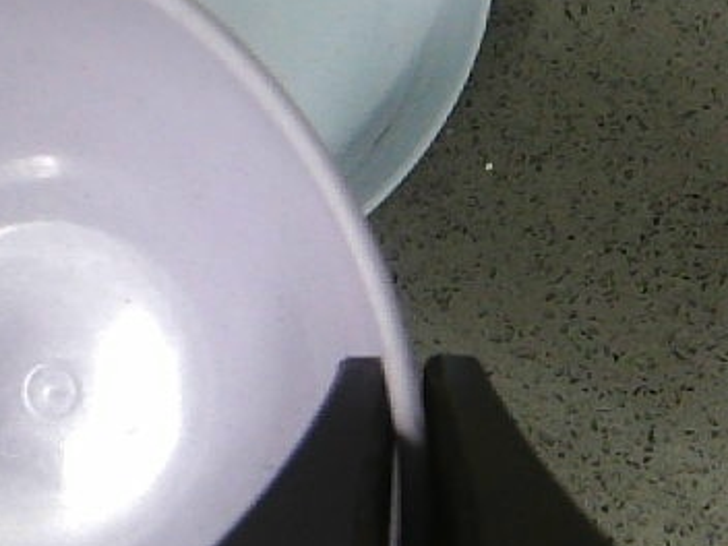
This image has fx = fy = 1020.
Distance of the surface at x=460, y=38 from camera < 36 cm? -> yep
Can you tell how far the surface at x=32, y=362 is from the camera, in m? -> 0.163 m
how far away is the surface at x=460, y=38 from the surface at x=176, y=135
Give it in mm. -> 158 mm
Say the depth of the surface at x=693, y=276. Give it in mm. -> 280 mm
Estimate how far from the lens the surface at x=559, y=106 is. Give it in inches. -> 11.8 in
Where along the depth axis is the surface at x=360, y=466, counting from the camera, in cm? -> 9.2 cm
